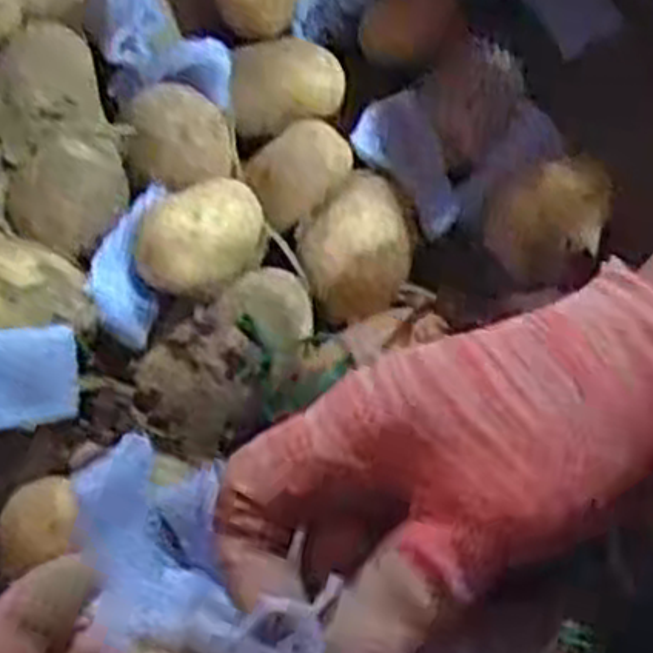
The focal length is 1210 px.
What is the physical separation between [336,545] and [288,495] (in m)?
0.019

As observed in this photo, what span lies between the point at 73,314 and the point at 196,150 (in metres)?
0.125

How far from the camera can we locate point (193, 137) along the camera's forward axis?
708 millimetres

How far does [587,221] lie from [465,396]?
0.450 meters

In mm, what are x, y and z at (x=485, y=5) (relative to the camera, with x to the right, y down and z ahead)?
(114, -229, 856)

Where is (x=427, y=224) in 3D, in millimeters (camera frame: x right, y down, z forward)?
(63, -64, 755)

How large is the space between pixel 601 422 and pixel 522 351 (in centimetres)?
2.7

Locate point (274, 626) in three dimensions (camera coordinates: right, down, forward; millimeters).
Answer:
(-13, 78, 314)

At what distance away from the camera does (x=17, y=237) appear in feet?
2.211

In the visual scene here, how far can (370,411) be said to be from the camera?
0.993ft

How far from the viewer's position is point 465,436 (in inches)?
11.52

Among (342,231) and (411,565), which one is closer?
(411,565)

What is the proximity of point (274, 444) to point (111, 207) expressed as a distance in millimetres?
402

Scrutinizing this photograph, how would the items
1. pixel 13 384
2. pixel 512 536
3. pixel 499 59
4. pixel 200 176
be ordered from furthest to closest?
pixel 499 59
pixel 200 176
pixel 13 384
pixel 512 536

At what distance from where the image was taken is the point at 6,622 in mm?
342

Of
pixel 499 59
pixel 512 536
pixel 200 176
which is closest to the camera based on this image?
pixel 512 536

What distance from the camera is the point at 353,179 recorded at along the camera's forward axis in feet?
2.401

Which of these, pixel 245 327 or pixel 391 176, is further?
pixel 391 176

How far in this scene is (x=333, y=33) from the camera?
779 mm

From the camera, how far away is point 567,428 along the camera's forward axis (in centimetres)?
29.1

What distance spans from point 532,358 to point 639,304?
0.031 m

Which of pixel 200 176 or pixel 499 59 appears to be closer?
pixel 200 176

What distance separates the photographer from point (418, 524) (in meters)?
0.299
